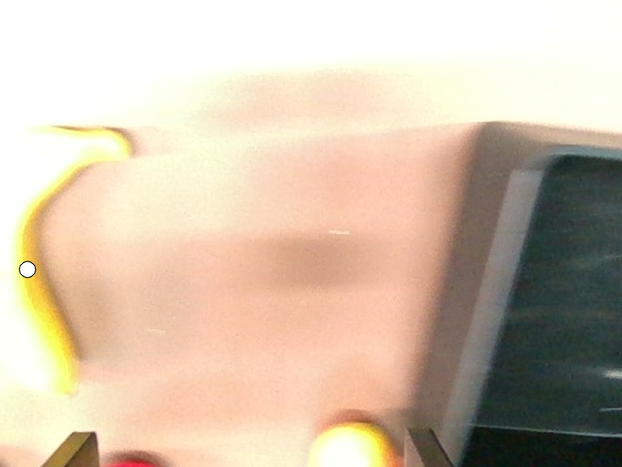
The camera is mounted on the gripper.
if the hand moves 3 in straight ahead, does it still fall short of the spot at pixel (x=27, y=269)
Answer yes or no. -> Yes.
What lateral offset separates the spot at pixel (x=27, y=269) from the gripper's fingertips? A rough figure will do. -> 6 in to the left.
